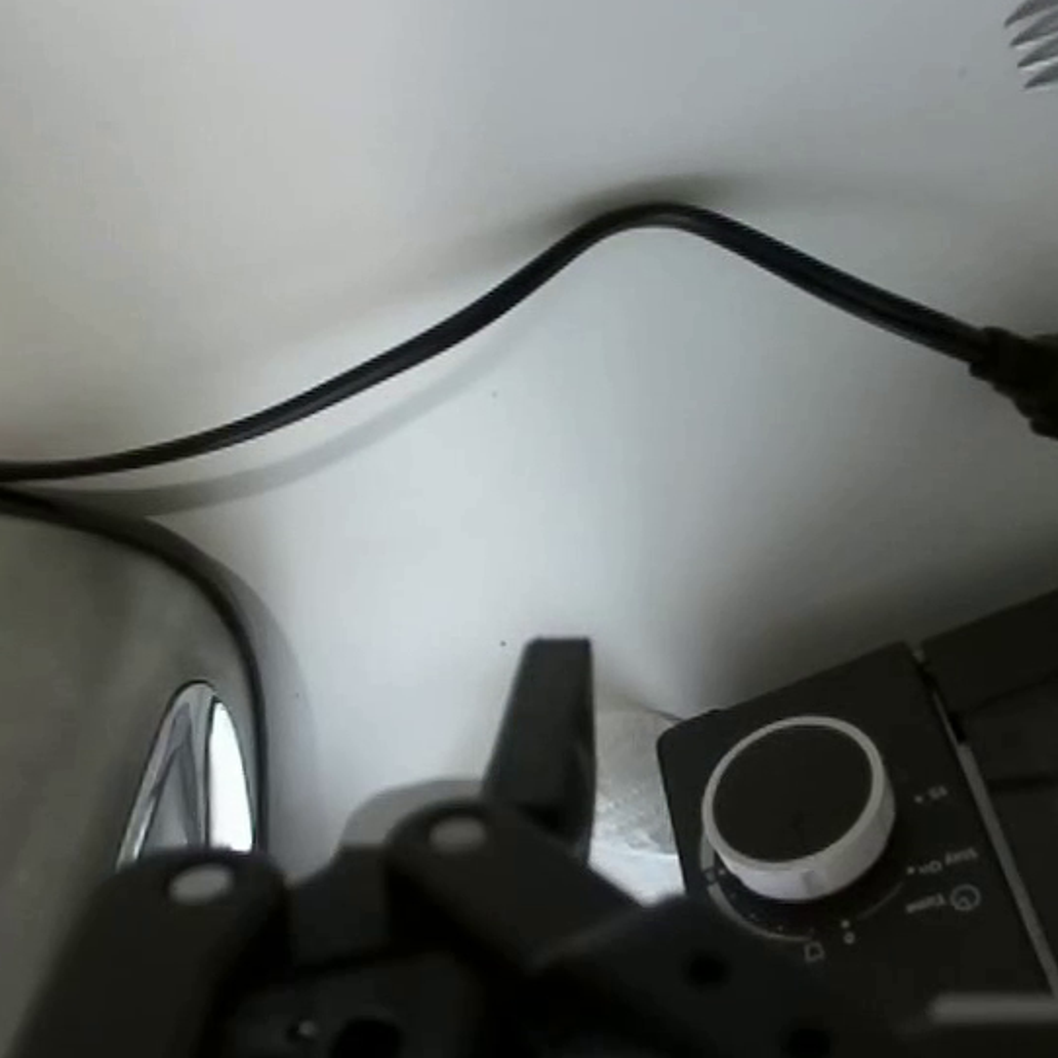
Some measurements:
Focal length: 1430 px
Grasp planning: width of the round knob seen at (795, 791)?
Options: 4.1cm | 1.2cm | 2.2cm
4.1cm
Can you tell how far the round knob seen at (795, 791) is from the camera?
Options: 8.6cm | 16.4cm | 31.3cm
31.3cm
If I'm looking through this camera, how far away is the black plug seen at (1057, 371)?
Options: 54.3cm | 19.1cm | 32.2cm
32.2cm
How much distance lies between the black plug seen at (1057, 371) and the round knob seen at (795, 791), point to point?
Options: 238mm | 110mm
110mm
